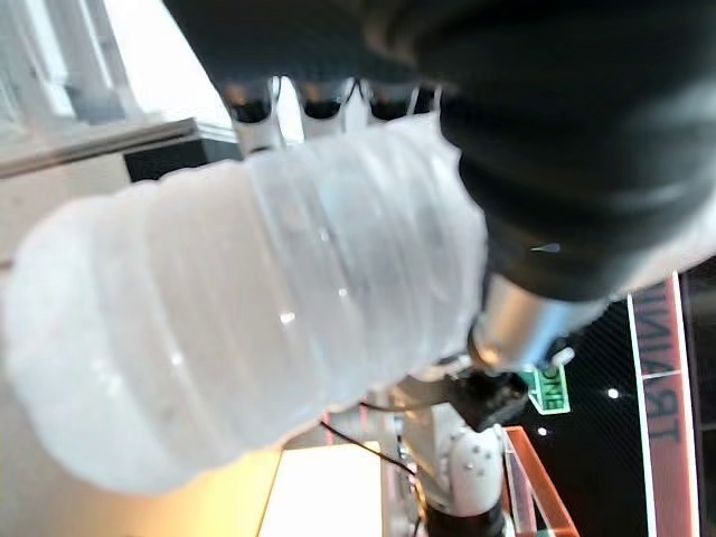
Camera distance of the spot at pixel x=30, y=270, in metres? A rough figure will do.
Depth: 0.08 m.
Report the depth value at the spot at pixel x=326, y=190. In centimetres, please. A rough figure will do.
Its depth is about 9 cm.
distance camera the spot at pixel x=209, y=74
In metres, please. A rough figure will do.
About 0.08 m from the camera.
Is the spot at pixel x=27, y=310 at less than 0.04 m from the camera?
No.
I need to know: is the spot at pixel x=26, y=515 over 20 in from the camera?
No.
